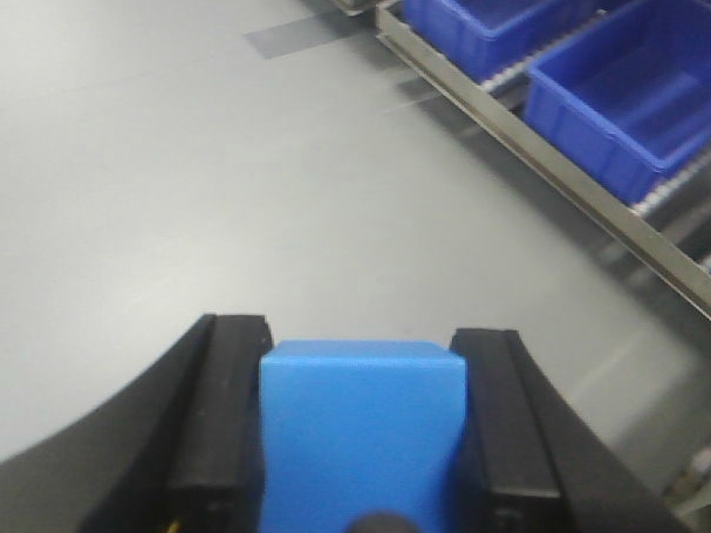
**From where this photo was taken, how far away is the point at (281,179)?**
I'd estimate 143.2cm.

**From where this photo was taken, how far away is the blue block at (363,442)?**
I'd estimate 10.6cm.

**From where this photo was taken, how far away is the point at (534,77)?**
I'd estimate 119.3cm.

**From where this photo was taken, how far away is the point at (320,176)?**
I'd estimate 144.0cm.

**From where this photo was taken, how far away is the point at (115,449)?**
I'd estimate 8.0cm.

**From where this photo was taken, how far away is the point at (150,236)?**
I'd estimate 138.3cm.

